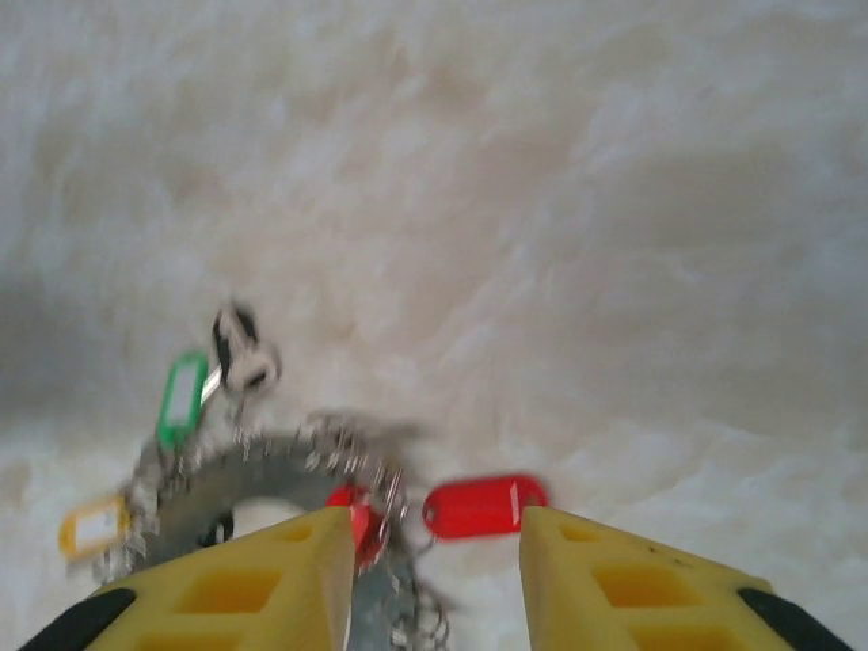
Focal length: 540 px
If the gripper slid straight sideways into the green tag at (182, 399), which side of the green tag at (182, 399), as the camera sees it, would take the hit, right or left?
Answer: right
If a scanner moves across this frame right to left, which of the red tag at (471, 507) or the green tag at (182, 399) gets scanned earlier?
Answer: the red tag
